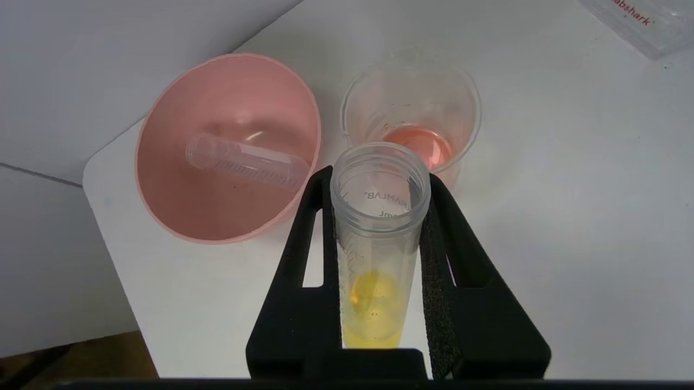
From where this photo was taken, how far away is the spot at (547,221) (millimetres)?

273 mm

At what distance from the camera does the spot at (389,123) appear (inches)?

11.9 in

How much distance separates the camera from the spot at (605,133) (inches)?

11.0 in

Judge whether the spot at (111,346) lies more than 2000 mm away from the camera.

no

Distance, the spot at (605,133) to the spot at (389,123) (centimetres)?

17.3 cm

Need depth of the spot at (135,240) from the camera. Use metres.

0.350 m

